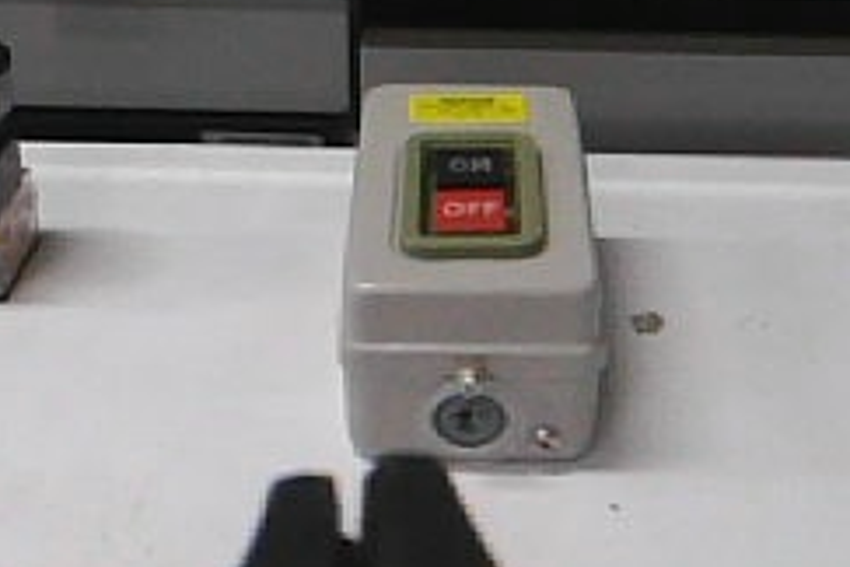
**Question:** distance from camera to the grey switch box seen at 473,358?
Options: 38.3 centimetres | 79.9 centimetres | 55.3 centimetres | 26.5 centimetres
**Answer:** 38.3 centimetres

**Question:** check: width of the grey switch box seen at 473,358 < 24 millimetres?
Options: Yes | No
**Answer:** No

